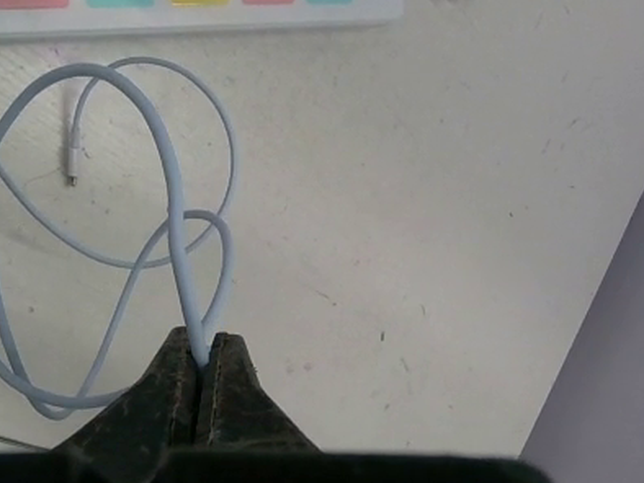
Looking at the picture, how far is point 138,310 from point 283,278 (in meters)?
0.10

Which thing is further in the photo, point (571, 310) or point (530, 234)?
point (571, 310)

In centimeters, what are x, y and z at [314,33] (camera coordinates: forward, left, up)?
(40.5, 0.6, 12.8)

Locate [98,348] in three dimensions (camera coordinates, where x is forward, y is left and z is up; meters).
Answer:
(0.348, 0.126, -0.060)

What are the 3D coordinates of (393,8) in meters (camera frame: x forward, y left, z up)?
(0.401, -0.041, 0.139)

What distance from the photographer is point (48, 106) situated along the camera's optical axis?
0.31 meters

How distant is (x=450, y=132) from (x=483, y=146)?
0.138 feet

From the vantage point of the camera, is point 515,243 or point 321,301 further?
point 515,243

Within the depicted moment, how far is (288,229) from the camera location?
0.42 metres

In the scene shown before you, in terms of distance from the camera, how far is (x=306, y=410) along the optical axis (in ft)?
1.52

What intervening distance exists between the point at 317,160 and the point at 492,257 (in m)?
0.22

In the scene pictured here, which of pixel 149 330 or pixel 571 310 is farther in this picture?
pixel 571 310

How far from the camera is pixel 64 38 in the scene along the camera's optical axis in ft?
1.00

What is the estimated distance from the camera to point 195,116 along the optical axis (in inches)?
14.22

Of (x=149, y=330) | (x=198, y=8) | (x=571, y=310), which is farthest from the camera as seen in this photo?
(x=571, y=310)

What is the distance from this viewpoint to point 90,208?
330mm

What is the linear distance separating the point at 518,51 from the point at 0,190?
41.1 centimetres

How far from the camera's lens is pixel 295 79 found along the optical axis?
1.318 ft

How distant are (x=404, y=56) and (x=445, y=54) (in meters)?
0.04

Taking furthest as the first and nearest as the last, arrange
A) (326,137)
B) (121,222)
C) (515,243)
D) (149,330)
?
(515,243), (326,137), (149,330), (121,222)

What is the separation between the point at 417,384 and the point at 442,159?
0.18 meters

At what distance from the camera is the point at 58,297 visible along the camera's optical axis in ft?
1.07

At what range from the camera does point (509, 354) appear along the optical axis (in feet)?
2.04
